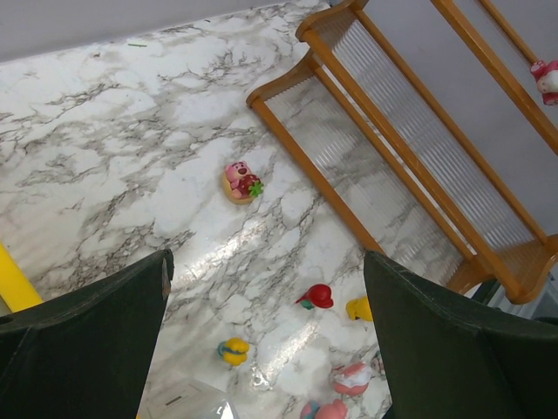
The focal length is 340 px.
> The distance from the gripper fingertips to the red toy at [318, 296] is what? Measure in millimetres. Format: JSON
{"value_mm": 343}
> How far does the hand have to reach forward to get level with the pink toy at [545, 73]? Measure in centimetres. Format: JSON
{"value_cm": 26.4}
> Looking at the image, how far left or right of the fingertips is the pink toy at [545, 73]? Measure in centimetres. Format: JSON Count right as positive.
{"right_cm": 28.8}
